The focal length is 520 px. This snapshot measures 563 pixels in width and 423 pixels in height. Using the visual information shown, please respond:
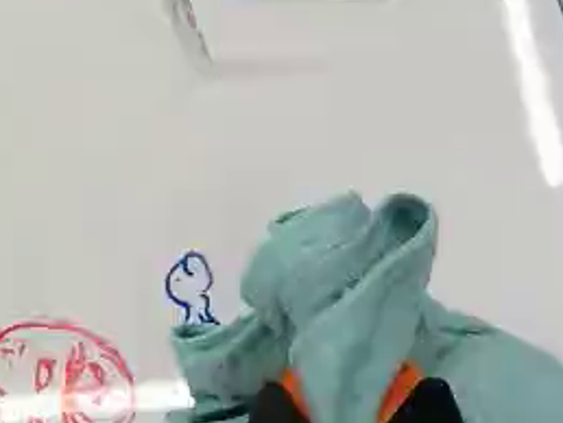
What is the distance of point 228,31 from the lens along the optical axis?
0.416 meters

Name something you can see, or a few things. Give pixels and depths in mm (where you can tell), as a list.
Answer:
- blue scribble (193, 288): 321 mm
- green towel (513, 419)

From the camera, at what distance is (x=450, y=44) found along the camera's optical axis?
388mm

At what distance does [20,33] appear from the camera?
1.435ft

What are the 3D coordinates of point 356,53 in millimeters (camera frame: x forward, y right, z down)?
(393, 57, -114)

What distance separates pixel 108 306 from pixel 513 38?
13.29 inches

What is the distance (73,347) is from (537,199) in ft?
0.980

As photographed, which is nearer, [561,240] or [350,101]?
[561,240]

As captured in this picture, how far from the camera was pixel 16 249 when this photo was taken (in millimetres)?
349

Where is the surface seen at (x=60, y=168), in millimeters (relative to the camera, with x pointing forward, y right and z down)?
(374, -145, -26)

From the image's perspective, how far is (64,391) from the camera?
30.1 centimetres

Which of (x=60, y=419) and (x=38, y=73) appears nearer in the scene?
(x=60, y=419)

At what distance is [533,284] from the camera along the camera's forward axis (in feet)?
0.967

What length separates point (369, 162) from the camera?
0.348m

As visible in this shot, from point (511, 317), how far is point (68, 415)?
25.8cm

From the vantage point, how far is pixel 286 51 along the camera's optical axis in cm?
40.1

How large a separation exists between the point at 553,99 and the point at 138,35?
1.004 ft
